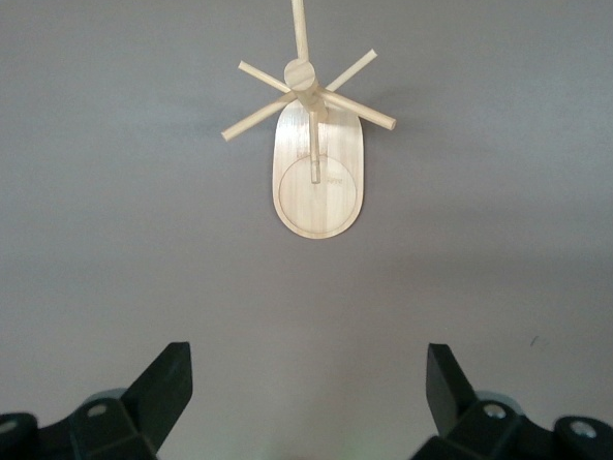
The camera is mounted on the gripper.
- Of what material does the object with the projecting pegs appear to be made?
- It appears to be made of pale wood.
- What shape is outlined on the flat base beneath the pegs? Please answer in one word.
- Circle
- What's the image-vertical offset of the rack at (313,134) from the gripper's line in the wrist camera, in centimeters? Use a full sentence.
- For the arm to point straight at the rack at (313,134), its up/down shift in the gripper's own frame is 12.8 centimeters up.
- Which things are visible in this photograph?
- A stand with several pegs and an oval base is visible on a plain grey surface, with two black gripper fingers at the lower edge.
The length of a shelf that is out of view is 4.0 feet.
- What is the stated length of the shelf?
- 4.0 feet
